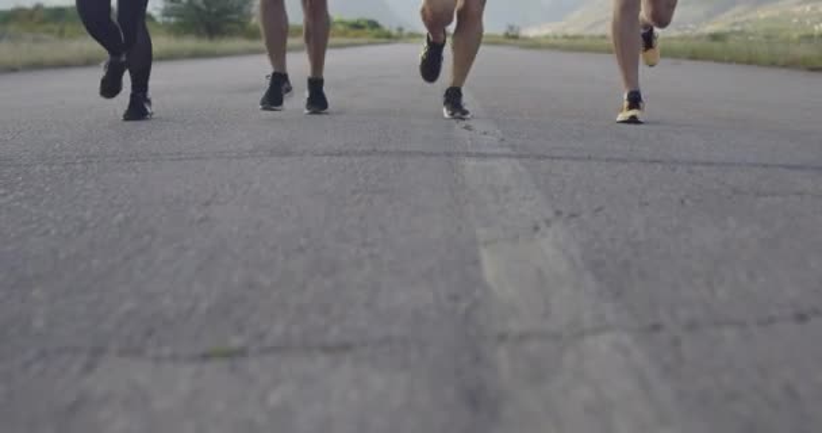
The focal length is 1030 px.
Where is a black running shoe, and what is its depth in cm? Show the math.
Position in the image: (430, 60)
Edge pixels: (429, 81), (430, 35)
Span in pixels = √((430 − 429)² + (81 − 35)²) = 46 px
Physical span ≈ 20.0 cm
Depth = focal length × physical span / span in pixels = 1030 × 20.0 / 46 = 447.8 cm
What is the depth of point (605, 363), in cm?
179.4
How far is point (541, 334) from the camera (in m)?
1.854
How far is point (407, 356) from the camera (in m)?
1.820
